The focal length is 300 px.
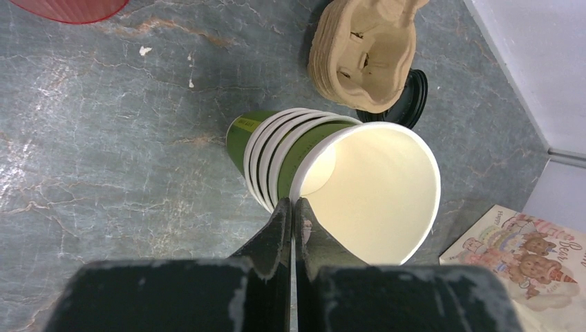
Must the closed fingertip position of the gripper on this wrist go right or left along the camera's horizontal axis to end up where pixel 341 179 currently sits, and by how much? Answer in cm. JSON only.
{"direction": "right", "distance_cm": 3.4}

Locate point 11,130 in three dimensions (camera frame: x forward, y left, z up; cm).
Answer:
(23.4, 22.6, 2.9)

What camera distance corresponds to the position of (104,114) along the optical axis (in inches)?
10.31

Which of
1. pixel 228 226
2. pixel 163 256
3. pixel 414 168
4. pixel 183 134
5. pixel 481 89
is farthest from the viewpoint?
pixel 481 89

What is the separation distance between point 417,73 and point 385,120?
0.229ft

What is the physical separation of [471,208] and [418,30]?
0.414m

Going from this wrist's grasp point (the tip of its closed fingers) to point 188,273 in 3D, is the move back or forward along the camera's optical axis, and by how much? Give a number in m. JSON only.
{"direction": "back", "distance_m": 0.116}

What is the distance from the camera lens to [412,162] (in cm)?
17.0

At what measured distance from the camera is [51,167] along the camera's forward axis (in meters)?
0.253

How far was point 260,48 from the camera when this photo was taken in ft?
1.034

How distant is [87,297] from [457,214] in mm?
693

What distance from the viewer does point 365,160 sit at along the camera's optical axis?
20.1 centimetres

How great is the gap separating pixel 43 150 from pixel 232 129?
6.27 inches

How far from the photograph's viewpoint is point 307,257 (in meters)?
0.078

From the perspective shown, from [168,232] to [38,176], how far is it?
12.4cm

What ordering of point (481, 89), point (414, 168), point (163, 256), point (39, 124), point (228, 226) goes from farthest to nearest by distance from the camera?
point (481, 89) → point (228, 226) → point (163, 256) → point (39, 124) → point (414, 168)

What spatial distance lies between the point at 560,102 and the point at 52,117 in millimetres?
829

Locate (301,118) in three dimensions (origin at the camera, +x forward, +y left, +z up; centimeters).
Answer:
(19.5, -0.2, 3.2)

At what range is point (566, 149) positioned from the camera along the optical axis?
0.763 m

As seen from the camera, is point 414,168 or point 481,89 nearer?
point 414,168

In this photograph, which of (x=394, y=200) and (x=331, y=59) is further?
(x=331, y=59)

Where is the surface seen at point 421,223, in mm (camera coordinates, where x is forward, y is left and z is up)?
(171, -71, -32)

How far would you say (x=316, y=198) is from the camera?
0.227 m

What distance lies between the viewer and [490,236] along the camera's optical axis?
62.9cm

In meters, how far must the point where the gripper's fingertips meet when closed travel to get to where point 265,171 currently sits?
0.045

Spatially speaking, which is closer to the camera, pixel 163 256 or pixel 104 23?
pixel 104 23

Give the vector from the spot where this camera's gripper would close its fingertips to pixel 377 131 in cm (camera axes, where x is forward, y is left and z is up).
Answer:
(1.5, -4.6, 3.8)
